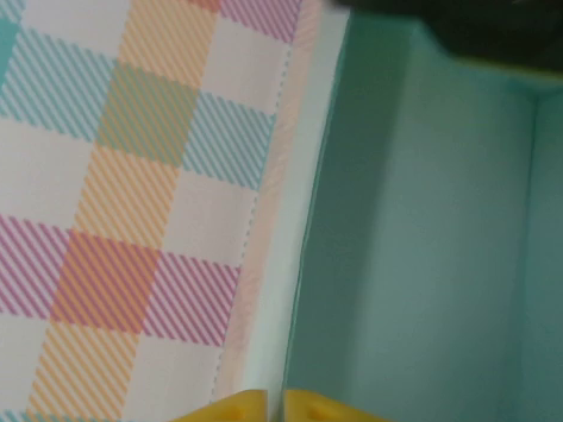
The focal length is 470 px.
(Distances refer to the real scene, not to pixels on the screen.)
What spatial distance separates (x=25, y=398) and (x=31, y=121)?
25.9 cm

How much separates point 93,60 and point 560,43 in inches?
18.17

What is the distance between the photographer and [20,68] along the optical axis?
436 millimetres

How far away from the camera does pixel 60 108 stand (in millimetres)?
447

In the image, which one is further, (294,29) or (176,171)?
(294,29)

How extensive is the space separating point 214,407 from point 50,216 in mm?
415

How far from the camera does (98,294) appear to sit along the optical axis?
449 millimetres

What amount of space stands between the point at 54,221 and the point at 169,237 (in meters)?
0.111

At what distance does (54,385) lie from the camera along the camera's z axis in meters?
0.428

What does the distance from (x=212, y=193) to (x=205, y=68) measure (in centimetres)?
13.4

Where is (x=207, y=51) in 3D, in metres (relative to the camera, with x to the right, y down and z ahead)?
(-0.080, -0.171, 0.511)

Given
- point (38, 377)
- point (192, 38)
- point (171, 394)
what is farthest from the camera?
point (192, 38)

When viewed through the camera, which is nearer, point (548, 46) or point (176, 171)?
point (548, 46)

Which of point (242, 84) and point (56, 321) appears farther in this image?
point (242, 84)

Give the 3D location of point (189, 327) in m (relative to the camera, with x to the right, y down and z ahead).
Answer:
(-0.096, 0.123, 0.484)

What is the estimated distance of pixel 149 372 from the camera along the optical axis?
46.4 cm

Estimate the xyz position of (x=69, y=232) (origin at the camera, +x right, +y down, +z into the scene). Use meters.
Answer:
(-0.203, 0.021, 0.443)

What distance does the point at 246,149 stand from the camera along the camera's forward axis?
1.713 ft

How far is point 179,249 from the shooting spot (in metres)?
0.484

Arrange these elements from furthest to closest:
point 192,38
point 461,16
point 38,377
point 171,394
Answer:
point 192,38, point 171,394, point 38,377, point 461,16

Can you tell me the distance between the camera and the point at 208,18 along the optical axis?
51.4 cm

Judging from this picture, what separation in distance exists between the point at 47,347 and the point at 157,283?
118 millimetres

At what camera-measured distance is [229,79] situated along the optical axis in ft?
1.703
